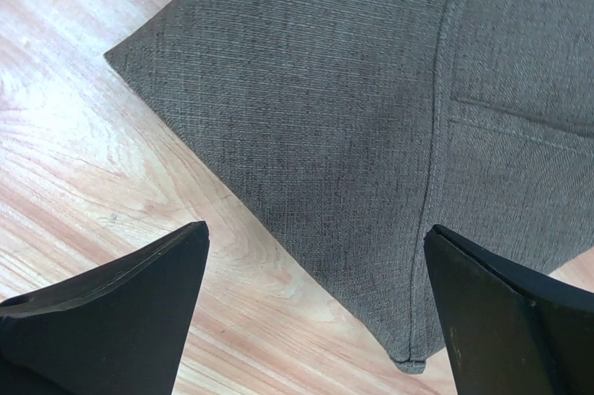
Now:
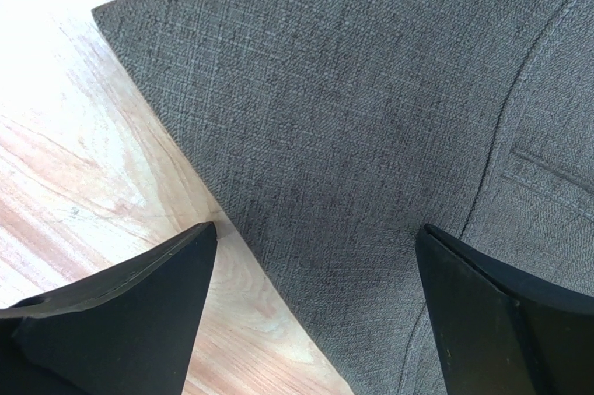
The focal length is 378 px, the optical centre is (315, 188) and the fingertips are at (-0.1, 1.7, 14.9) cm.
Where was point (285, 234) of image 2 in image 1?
[279, 196]
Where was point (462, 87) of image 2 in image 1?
[395, 54]
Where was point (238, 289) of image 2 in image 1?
[256, 262]
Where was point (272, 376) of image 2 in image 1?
[302, 338]
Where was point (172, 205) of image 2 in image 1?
[189, 198]
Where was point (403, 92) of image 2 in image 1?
[349, 68]
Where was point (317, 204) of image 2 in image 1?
[301, 169]
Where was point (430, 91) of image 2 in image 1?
[370, 63]
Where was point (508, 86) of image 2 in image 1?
[433, 46]
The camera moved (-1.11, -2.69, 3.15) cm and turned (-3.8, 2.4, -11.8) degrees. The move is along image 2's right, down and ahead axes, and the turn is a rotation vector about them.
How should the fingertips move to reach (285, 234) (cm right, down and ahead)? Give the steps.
In image 1: (279, 196)
Lens distortion: small
Corrected for the turn = (279, 196) rotated by (3.8, -2.4, 11.8) degrees = (265, 162)
Disparity in y = 162 - 234 = -72 px
Pixels from centre = 162 - 188 = -26 px
Depth = (focal length * move down - pixels from centre * move ahead) / disparity = (378 * (-2.69) - (-26) * 3.15) / (-72) = (-1016.82 - (-81.9)) / (-72) = -934.92 / (-72) = 13.0 cm
Right of the camera = (x - centre x) * depth / focal length = (285 - 315) * 13.0 / 378 = -1.0 cm
Down from the camera = (y - centre y) * depth / focal length = (234 - 188) * 13.0 / 378 = 1.6 cm
From the fingertips = (right, down, depth) - fingertips = (-1.0, 1.6, 13.0) - (-0.1, 1.7, 14.9) = (-0.9, -0.1, -1.9) cm
If I closed now, would that point be between the fingertips? maybe
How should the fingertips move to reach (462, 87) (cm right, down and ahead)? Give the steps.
In image 1: (395, 54)
Lens distortion: small
Corrected for the turn = (395, 54) rotated by (3.8, -2.4, 11.8) degrees = (409, 45)
Disparity in x = 409 - 462 = -53 px
Pixels from centre = 409 - 315 = 94 px
Depth = (focal length * move right - pixels from centre * move ahead) / disparity = (378 * (-1.11) - 94 * 3.15) / (-53) = (-419.58 - 296.1) / (-53) = -715.68 / (-53) = 13.5 cm
Right of the camera = (x - centre x) * depth / focal length = (462 - 315) * 13.5 / 378 = 5.2 cm
Down from the camera = (y - centre y) * depth / focal length = (87 - 188) * 13.5 / 378 = -3.6 cm
From the fingertips = (right, down, depth) - fingertips = (5.2, -3.6, 13.5) - (-0.1, 1.7, 14.9) = (5.3, -5.3, -1.4) cm
If I closed now, would that point be between the fingertips? no
